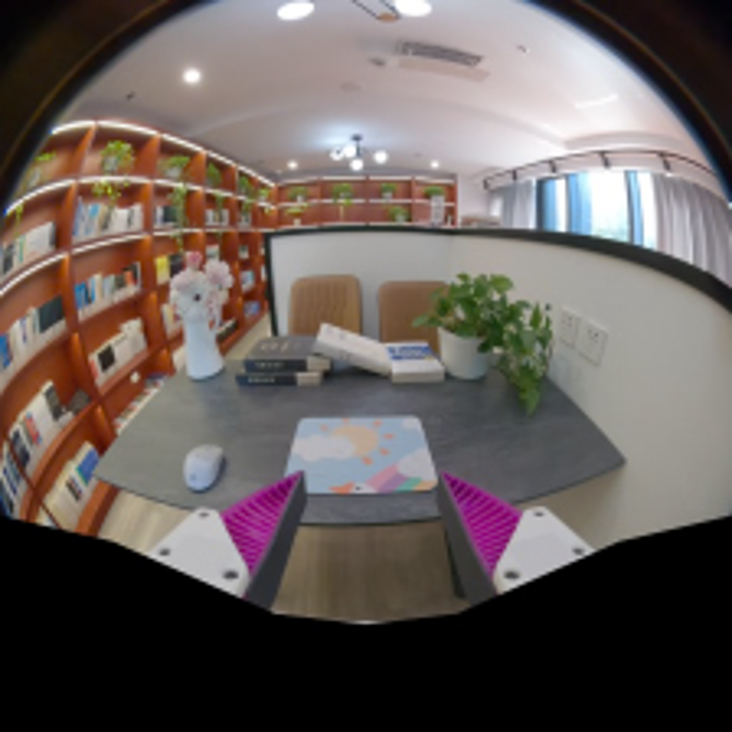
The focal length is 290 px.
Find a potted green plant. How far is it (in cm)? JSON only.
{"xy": [498, 328], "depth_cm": 64.3}
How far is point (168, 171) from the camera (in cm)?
141.4
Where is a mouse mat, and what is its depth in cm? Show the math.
Position in the image: (361, 455)
Opposite edges: (288, 458), (429, 452)
Apparent span = sqrt((429 - 288)^2 + (458 - 452)^2) = 141 px
Physical span ≈ 25.9 cm
Depth = focal length * physical span / apparent span = 290 * 25.9 / 141 = 53.3 cm
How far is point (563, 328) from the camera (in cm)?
66.2
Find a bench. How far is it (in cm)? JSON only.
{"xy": [524, 442], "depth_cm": 51.0}
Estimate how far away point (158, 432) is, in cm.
52.6
